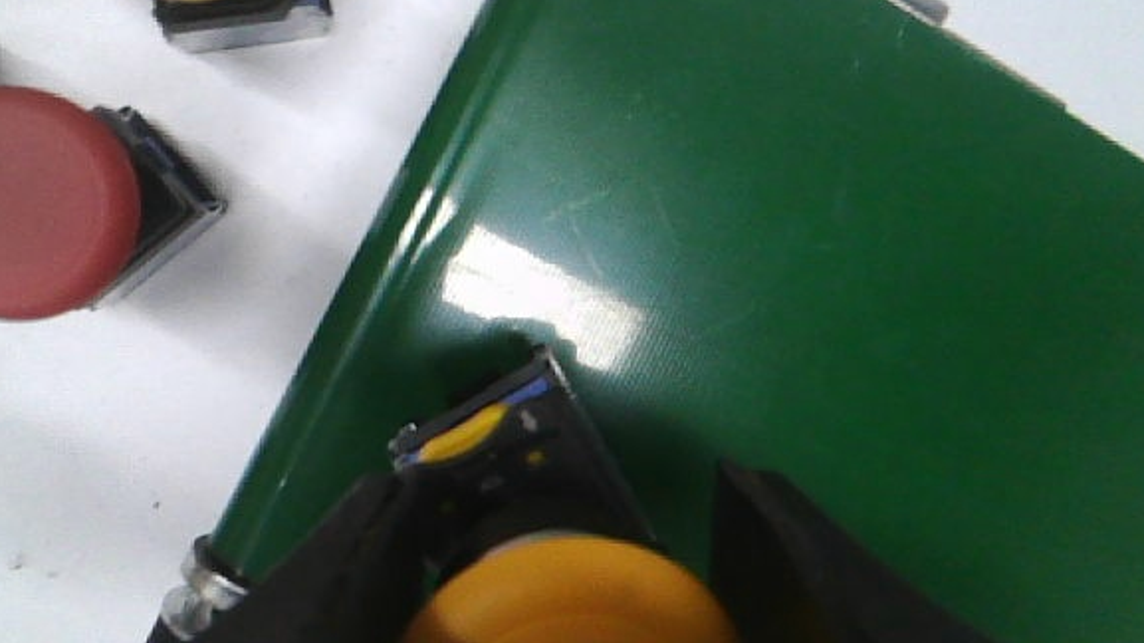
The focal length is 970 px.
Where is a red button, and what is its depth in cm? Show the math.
Position in the image: (34, 209)
Edge pixels: (33, 92), (33, 316)
Apparent size = 316 - 92 = 224 px
Real size ~ 3.7 cm
Depth = focal length * real size / apparent size = 970 * 3.7 / 224 = 16.0 cm
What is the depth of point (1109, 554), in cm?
20.7
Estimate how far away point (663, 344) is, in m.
0.19
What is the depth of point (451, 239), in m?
0.18
